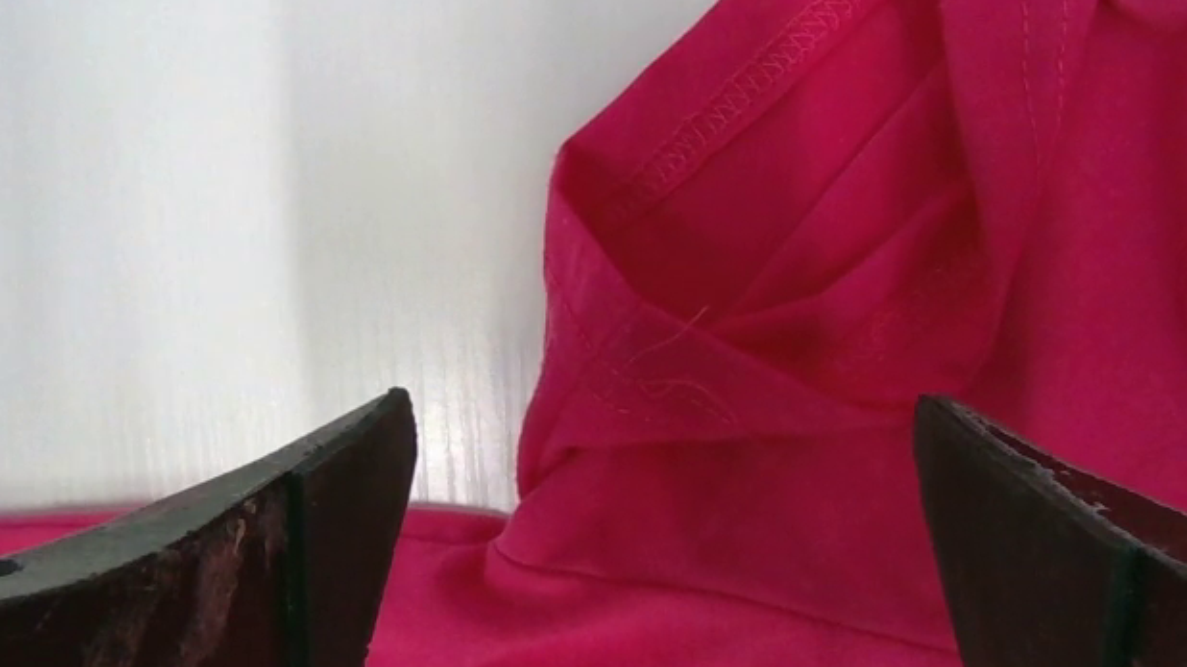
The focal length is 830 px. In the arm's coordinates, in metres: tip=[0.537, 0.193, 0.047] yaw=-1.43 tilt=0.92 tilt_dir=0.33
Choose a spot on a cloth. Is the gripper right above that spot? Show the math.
Cloth: at (963, 177)
Going straight down, the gripper lands at: (684, 403)
Offset right in the image ≈ 0.053 m
Offset up in the image ≈ 0.044 m
Image right, in the arm's axes = (cos(yaw), sin(yaw)) = (cos(-1.43), sin(-1.43)) = (0.140, -0.990)
Image up, in the arm's axes = (-sin(yaw), cos(yaw)) = (0.990, 0.140)
Move = offset right · image right + offset up · image up = 0.053 · (0.140, -0.990) + 0.044 · (0.990, 0.140) = (0.051, -0.046) m
Goal = tip + move = (0.537, 0.193) + (0.051, -0.046) = (0.588, 0.147) m
Distance to move = √(0.051² + (-0.046)²) = 0.069 m
Lined up (within 0.02 m)? 0.069 ≥ 0.02, so no
